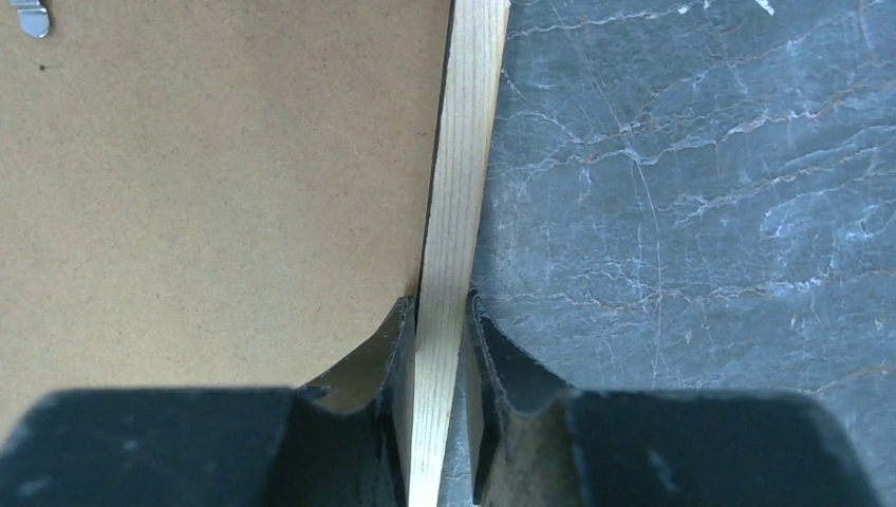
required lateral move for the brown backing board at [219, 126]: left
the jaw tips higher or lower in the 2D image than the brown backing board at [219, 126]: lower
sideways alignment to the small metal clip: left: 114mm
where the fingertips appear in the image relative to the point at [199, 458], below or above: above
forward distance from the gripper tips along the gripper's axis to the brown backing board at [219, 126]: 36mm
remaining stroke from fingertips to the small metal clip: 51mm
